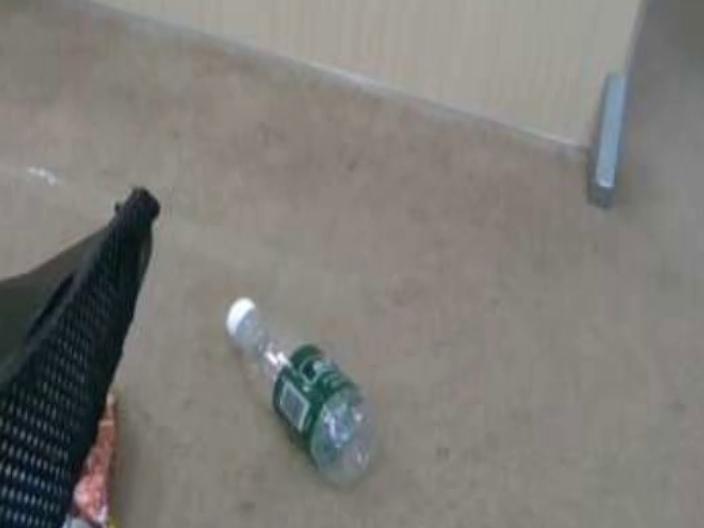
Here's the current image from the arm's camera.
the depth at the spot at (x=504, y=6), in metres? Answer: Maybe 1.031 metres.
Check whether the distance from the camera to the bottle at (x=311, y=403) is below 0.7 metres. Answer yes or no. Answer: Yes.
Where along the depth axis is the spot at (x=133, y=3), counting from the camera, in metres? Answer: Depth: 1.153 metres.
Would you say the spot at (x=661, y=59) or the spot at (x=181, y=83) is farther from the camera? Answer: The spot at (x=661, y=59).
Which of these two is further from the camera: the spot at (x=10, y=217), the spot at (x=294, y=517)? Answer: The spot at (x=10, y=217) is the more distant one.
